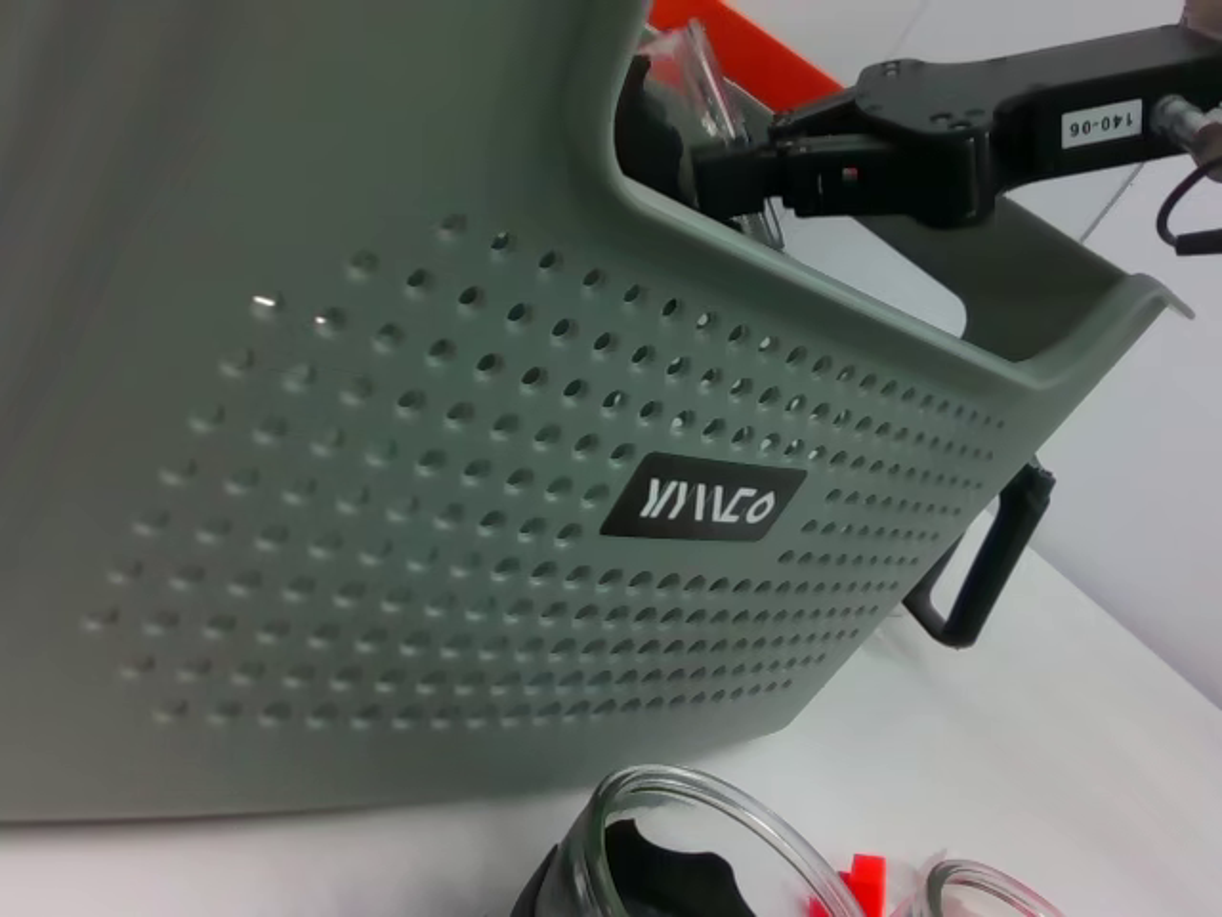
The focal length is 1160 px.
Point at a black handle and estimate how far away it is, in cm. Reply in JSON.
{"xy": [1024, 497], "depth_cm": 50.2}
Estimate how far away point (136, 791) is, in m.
0.215
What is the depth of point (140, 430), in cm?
16.4
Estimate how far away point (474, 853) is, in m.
0.274
